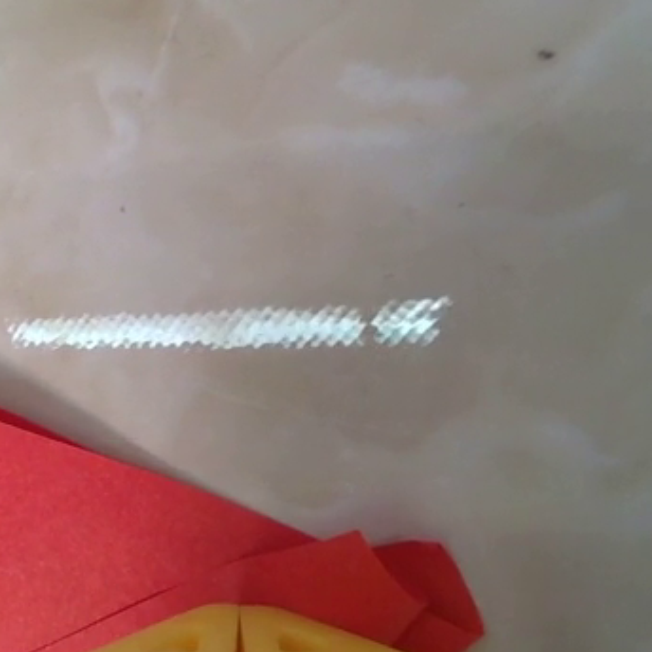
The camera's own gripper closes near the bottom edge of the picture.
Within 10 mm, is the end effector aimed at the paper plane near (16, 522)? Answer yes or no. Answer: No
